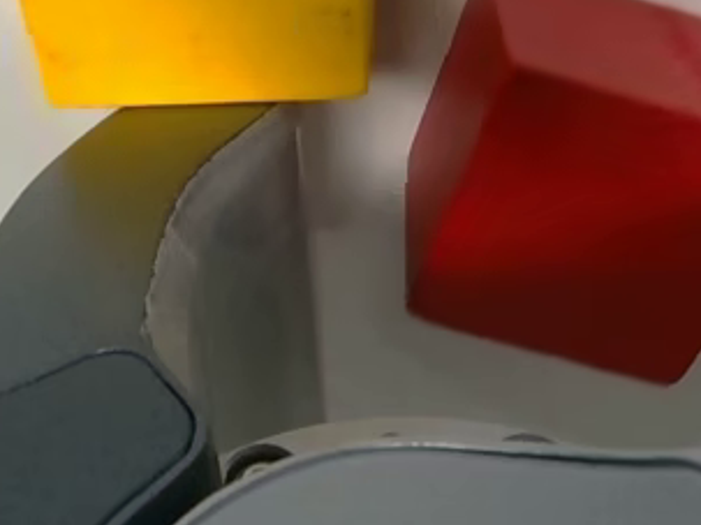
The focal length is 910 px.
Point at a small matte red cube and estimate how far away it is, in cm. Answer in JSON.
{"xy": [609, 167], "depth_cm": 10.9}
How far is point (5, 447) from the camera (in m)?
0.07
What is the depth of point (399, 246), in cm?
16.5
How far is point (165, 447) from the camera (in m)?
0.07
